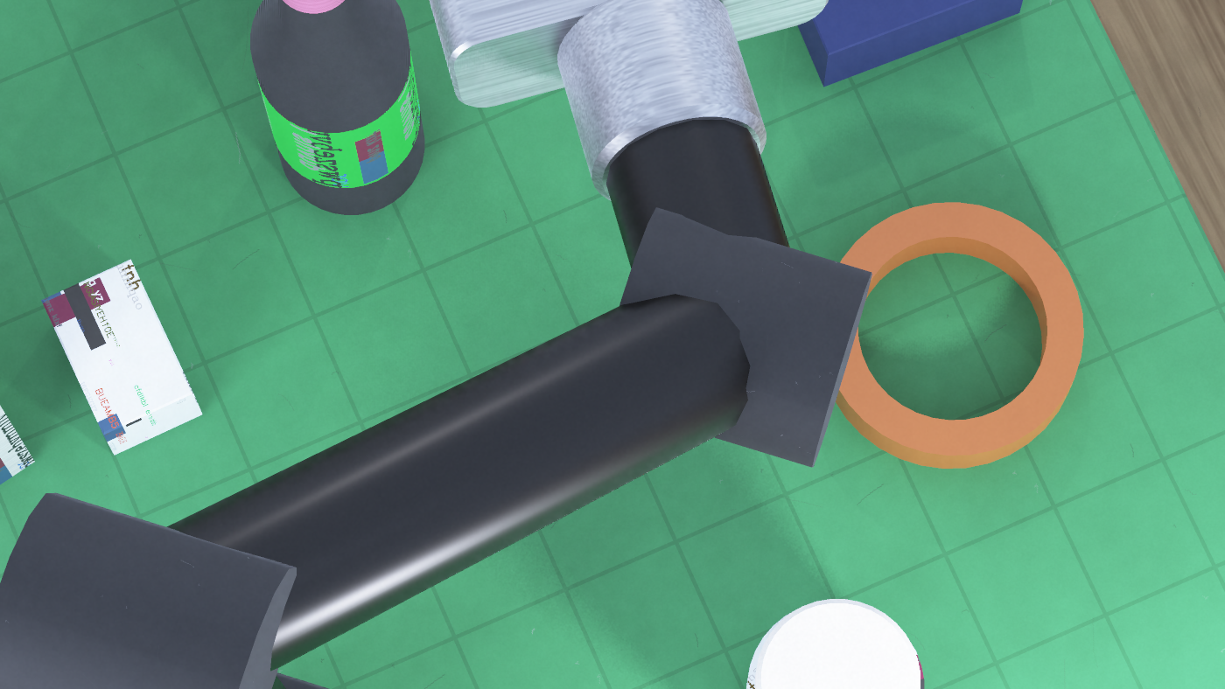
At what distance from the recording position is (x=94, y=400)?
171.3cm

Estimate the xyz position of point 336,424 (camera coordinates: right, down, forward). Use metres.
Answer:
(-0.112, 0.032, 1.749)

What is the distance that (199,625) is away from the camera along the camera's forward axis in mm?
1220

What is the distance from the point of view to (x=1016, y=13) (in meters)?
1.788

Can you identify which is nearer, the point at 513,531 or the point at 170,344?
the point at 513,531

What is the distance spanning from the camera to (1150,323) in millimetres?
1757

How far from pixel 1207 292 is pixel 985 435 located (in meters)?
0.117

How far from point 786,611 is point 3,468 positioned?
31.8cm

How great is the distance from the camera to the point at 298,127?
1661 mm

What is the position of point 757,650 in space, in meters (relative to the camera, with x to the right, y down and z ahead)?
(0.055, 0.116, 1.640)

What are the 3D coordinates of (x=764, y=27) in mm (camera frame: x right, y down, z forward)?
(53, -110, 1506)

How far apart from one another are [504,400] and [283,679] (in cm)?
25.9

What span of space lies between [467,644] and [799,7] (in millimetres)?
350

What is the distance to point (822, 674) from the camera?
161.8 centimetres

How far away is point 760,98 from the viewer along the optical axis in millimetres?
1782

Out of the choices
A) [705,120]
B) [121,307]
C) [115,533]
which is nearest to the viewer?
[115,533]

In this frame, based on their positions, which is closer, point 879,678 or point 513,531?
point 513,531

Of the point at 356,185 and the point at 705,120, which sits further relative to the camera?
the point at 356,185

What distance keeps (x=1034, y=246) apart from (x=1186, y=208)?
73 mm

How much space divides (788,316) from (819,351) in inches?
0.61

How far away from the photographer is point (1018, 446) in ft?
5.701

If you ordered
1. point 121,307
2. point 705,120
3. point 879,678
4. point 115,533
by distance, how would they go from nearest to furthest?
point 115,533 < point 705,120 < point 879,678 < point 121,307

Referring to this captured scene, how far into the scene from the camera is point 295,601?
4.136ft
